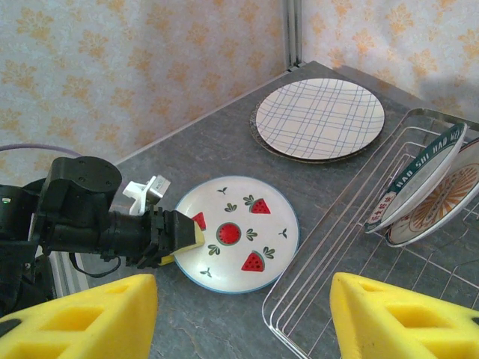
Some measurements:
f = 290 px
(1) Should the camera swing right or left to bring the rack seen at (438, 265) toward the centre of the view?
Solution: right
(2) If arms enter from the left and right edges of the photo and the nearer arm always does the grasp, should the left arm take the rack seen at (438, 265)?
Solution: no
